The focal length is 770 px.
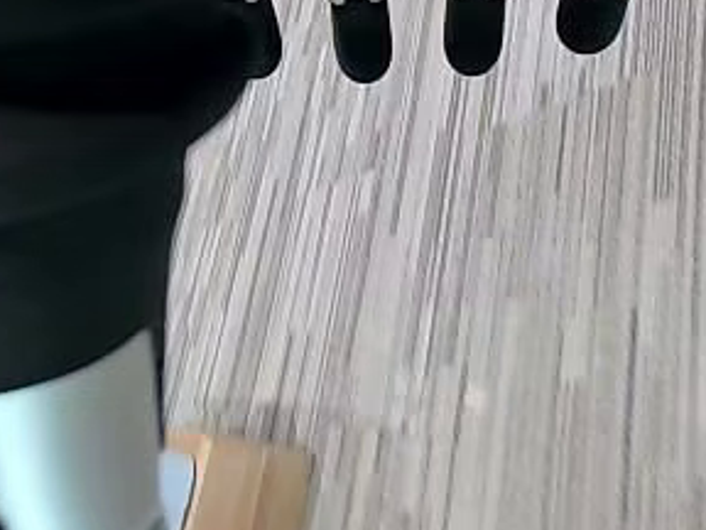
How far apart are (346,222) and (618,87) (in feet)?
1.426

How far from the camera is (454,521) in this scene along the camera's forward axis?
79.9 cm

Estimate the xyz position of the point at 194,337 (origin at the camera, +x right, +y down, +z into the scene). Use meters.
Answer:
(-0.252, 0.113, 1.314)

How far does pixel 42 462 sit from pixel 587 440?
26.41 inches

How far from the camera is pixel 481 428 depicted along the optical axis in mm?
792

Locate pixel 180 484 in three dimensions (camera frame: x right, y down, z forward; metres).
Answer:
(-0.198, 0.253, 0.974)

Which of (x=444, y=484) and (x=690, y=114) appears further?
(x=444, y=484)

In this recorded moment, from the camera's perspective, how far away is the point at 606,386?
26.75 inches

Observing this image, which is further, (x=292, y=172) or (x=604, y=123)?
(x=292, y=172)

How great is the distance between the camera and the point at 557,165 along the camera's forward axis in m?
0.775

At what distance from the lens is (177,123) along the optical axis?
65 mm

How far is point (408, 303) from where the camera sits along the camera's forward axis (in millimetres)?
922

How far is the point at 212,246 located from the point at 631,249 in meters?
0.823

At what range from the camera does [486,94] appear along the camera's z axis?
2.900 ft

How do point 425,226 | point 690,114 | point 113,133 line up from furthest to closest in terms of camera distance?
point 425,226 → point 690,114 → point 113,133

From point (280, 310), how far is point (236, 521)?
28.7cm

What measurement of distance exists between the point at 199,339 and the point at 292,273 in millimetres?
256

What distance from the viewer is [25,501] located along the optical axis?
7.2 centimetres

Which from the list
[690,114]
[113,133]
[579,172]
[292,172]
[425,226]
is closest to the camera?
[113,133]

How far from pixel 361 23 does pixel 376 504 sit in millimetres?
786

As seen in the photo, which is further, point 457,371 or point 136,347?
point 457,371

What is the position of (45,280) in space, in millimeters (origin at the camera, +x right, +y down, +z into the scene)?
(-24, 1, 65)

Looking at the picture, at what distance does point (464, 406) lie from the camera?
2.683 ft
